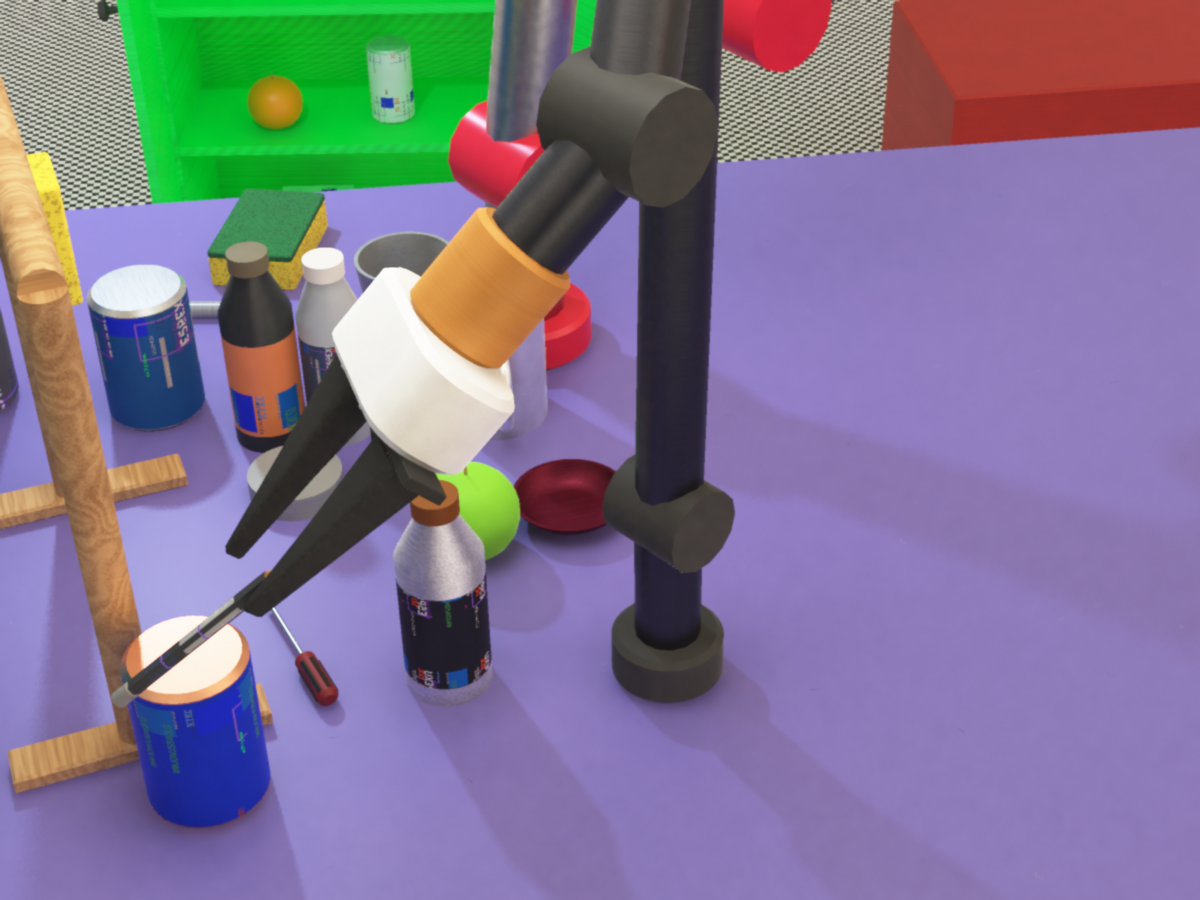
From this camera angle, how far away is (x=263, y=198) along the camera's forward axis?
5.523 feet

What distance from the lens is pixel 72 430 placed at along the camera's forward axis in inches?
40.37

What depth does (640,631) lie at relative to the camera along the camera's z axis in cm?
119.9

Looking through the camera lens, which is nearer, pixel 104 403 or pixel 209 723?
pixel 209 723

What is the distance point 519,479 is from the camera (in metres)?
1.370

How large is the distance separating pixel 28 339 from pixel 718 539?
42.1 cm

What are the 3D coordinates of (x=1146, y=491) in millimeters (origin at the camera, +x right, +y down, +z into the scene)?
(399, 30, 1377)

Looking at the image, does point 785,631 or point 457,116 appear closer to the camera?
point 785,631

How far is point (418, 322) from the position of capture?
2.796 feet

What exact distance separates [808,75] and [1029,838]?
8.729 feet

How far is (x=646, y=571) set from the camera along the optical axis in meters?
1.163

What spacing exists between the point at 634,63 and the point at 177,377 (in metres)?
0.706

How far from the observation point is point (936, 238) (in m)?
1.676

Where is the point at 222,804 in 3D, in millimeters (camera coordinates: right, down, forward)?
(-223, 209, 1114)

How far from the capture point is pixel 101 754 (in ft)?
3.808

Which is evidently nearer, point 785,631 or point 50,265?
point 50,265

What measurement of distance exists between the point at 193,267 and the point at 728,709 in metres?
0.711
